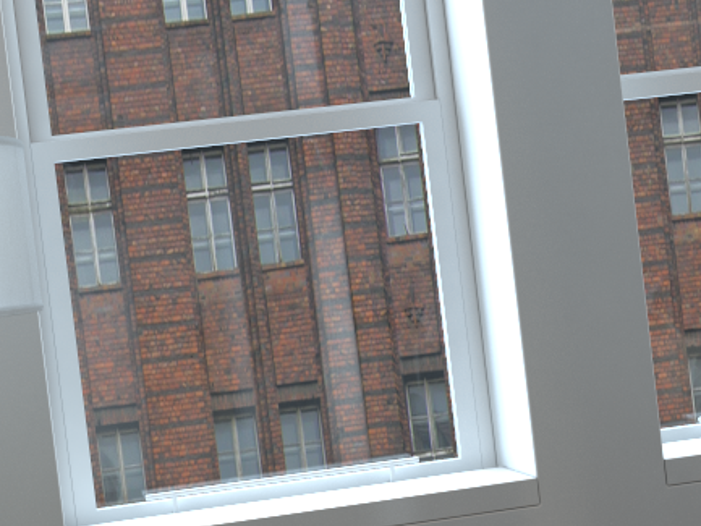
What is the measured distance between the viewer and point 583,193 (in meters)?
4.36

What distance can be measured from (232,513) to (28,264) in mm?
1493

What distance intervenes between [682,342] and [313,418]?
1.24m

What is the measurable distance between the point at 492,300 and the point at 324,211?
585mm

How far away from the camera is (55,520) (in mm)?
3949

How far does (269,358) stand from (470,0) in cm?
124

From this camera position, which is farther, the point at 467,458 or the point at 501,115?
the point at 467,458

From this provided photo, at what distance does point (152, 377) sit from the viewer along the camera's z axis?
436 cm

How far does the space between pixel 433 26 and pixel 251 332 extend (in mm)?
1121

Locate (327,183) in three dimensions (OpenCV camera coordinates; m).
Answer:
(-0.07, -0.25, 4.52)

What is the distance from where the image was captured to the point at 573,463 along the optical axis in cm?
434

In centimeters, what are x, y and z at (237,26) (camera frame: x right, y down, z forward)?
(-35, -74, 449)

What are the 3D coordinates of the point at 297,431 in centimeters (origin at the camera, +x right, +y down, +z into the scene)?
(-17, 52, 447)

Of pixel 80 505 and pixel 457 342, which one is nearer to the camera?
pixel 80 505

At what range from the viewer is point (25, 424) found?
3933mm

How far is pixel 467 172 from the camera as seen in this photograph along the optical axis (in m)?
4.59

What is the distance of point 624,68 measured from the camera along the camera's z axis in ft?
15.8

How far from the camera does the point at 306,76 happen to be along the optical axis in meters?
4.54

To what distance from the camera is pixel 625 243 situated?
440cm

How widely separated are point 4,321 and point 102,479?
668mm
